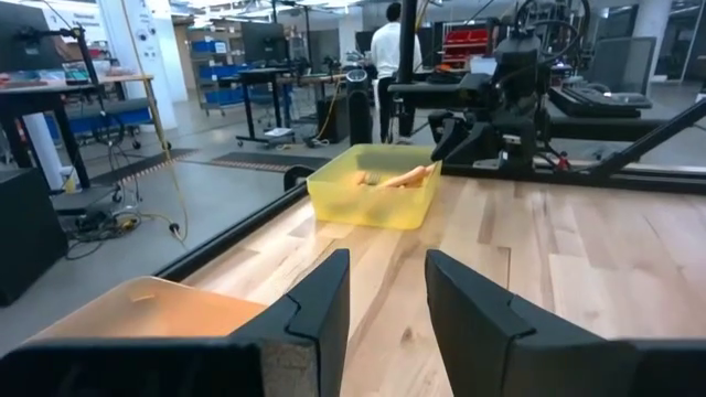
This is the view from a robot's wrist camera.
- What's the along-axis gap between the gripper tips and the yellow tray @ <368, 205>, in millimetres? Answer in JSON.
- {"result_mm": 396}
